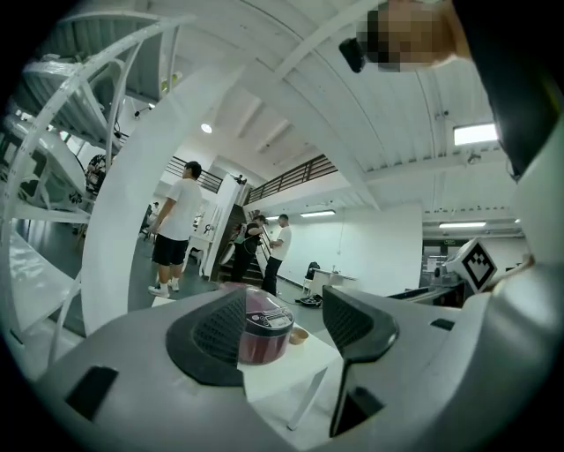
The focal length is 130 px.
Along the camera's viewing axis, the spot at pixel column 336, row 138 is 5 ft out.
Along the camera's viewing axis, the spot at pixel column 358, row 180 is 7 ft out.
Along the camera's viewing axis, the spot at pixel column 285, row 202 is 13 ft out.
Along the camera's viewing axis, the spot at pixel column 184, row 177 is 4 ft out.
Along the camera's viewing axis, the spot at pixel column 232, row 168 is 21 ft out.
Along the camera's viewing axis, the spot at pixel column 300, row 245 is 15 ft out.
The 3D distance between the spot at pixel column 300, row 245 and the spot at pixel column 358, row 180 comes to 10 ft.
